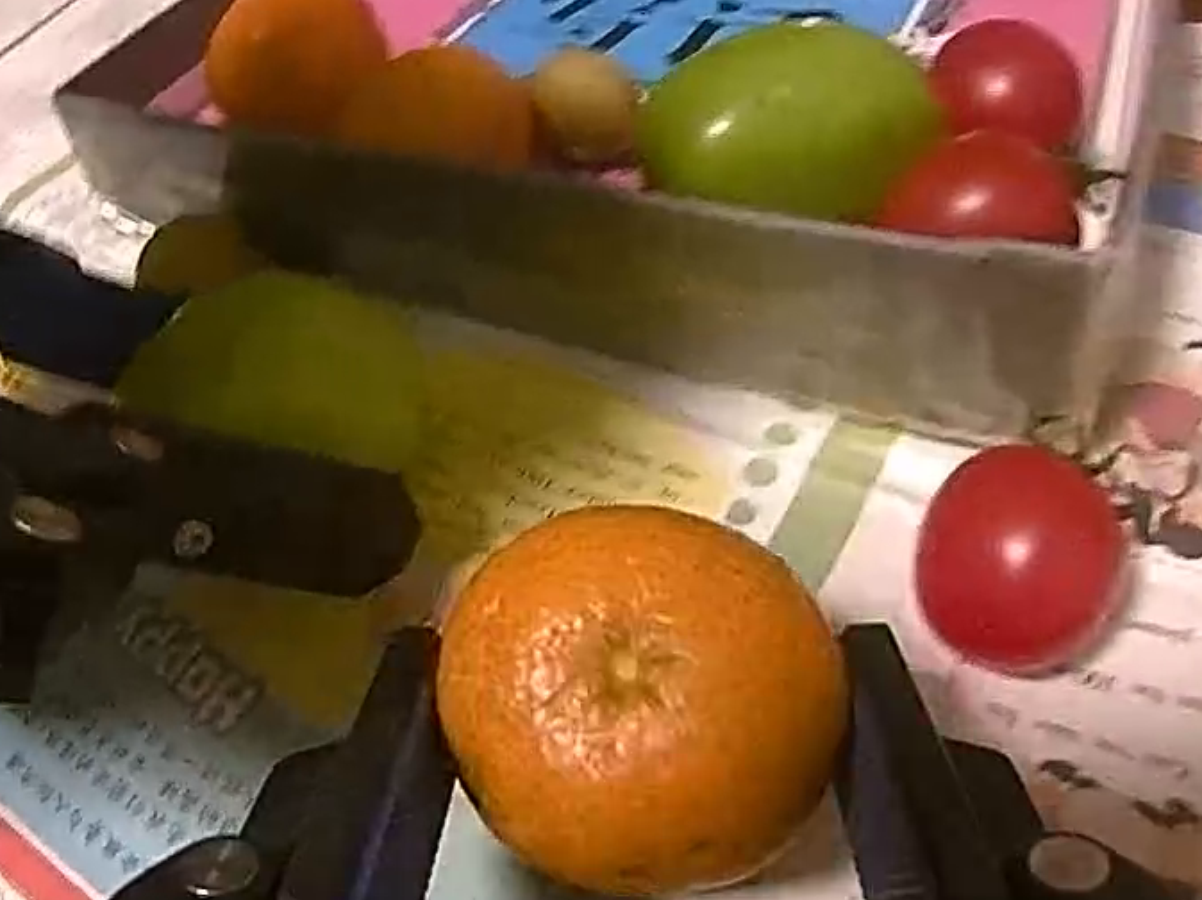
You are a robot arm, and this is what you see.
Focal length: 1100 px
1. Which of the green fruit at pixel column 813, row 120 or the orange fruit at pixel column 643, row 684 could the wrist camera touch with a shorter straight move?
the orange fruit
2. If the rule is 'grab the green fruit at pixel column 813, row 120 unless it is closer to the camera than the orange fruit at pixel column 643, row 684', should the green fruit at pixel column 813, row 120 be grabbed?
yes
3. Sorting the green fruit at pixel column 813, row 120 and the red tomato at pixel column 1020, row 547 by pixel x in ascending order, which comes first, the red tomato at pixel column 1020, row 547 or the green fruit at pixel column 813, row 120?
the green fruit
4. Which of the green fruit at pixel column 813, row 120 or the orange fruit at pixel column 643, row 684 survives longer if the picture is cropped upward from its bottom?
the green fruit
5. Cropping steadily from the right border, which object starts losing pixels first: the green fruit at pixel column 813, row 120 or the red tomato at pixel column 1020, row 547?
the red tomato
